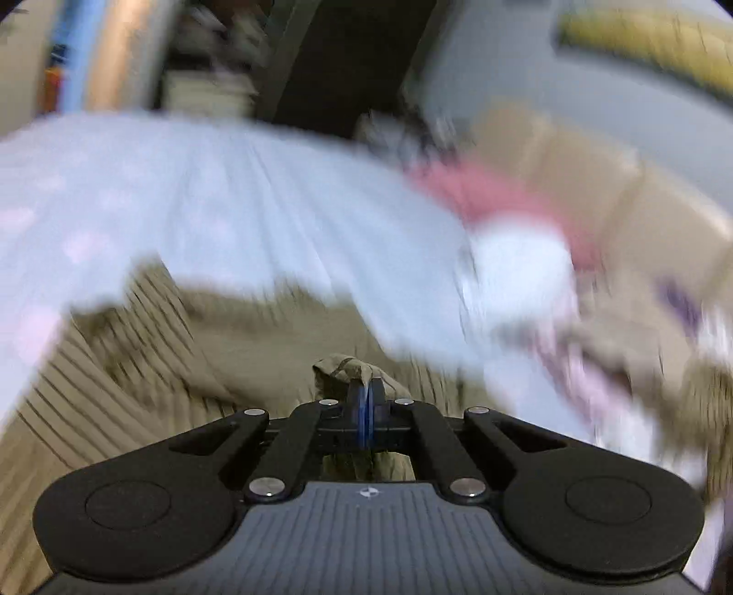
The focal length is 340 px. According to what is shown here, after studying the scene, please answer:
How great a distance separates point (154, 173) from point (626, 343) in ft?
2.78

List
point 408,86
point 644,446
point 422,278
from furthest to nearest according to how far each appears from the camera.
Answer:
point 408,86 > point 422,278 > point 644,446

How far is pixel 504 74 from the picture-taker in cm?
154.3

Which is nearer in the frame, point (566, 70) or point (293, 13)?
point (566, 70)

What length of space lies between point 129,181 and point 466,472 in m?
0.64

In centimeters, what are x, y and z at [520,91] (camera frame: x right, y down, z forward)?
(80.5, -113.5, 145.4)

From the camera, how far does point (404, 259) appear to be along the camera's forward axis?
0.58 metres

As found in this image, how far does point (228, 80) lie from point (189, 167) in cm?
178.1

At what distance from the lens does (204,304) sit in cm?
25.9

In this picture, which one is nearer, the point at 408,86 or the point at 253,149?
the point at 253,149

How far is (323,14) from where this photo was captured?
158.1 centimetres

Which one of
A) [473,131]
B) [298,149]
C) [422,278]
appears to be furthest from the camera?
[473,131]

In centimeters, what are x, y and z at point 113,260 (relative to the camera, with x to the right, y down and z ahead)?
(-28.9, -4.7, 30.1)

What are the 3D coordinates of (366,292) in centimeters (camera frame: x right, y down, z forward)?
(-0.6, -1.3, 44.3)

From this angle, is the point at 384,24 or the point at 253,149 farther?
the point at 384,24

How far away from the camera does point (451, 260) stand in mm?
661

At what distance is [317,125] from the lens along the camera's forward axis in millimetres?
2049

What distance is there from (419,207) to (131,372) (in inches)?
32.97

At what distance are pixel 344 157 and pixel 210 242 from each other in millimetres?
856

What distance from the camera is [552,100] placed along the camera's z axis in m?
1.28

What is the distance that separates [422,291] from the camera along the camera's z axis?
0.51 metres

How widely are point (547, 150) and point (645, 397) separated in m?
1.25

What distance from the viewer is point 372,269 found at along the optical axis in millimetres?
502
